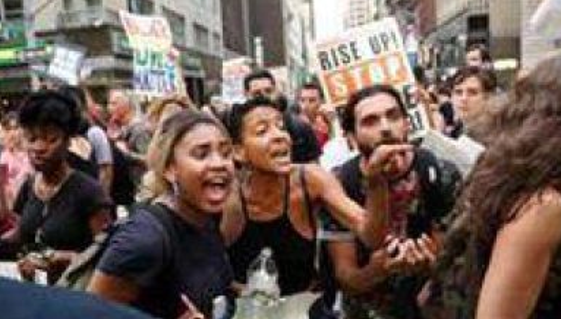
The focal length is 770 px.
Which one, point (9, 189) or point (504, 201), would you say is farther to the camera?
point (9, 189)

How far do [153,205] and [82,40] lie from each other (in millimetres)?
28573

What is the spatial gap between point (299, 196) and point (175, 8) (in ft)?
136

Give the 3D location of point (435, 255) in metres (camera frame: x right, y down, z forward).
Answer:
(0.65, 0.41, 3.34)

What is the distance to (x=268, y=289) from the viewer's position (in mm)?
2844

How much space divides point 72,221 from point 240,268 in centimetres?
137

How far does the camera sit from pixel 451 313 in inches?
120

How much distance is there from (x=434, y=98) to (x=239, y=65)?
4.31m

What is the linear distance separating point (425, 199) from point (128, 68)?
97.2ft

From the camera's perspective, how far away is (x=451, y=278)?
10.0 feet

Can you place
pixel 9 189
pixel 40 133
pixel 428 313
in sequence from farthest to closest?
pixel 9 189 → pixel 40 133 → pixel 428 313

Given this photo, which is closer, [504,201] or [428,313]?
[504,201]

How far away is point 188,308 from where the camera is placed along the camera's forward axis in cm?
266

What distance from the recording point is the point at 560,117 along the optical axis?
2.67 m

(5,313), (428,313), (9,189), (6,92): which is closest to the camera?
(5,313)

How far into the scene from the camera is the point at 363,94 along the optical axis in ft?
13.0

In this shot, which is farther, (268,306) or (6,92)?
(6,92)

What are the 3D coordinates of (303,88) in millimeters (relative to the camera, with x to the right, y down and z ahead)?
(388, -1261, 13873)

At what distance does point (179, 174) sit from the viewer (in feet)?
9.84

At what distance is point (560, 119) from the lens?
2.67m

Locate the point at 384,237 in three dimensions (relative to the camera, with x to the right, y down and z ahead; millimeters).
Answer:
(447, 345, 3425)

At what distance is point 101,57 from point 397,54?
2536 centimetres

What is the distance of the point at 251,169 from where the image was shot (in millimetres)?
3604
